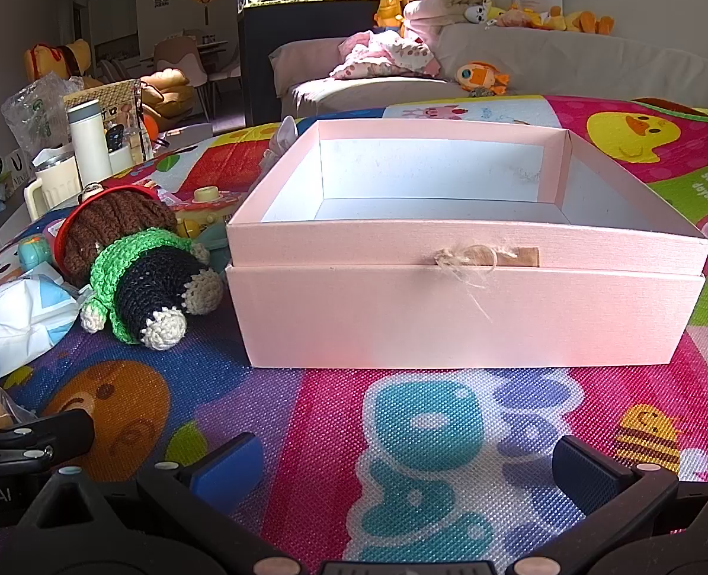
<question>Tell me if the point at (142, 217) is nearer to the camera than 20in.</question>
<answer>Yep</answer>
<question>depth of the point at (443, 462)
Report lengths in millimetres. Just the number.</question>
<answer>144</answer>
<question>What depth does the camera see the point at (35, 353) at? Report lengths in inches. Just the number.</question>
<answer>7.1</answer>
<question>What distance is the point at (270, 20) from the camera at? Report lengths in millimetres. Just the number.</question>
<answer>2023</answer>
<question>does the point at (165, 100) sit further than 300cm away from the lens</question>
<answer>Nope</answer>
